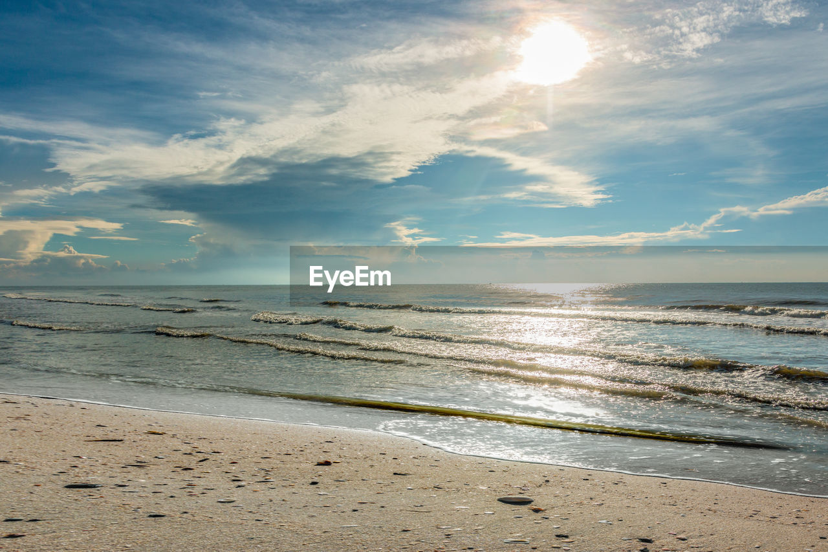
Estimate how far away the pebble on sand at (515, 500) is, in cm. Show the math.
Edge pixels: (497, 500), (533, 500)
Actual size ~ 36.0 cm
Apparent size = 533 - 497 = 36 px
Focal length ~ 470 px
Distance from the camera = focal length * actual size / apparent size = 470 * 36.0 / 36 = 470.0 cm
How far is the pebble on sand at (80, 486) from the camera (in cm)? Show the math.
Edge pixels: (63, 486), (102, 485)
Actual size ~ 36.0 cm
Apparent size = sqrt((102 - 63)**2 + (486 - 485)**2) = 39 px
Distance from the camera = focal length * actual size / apparent size = 470 * 36.0 / 39 = 433.8 cm
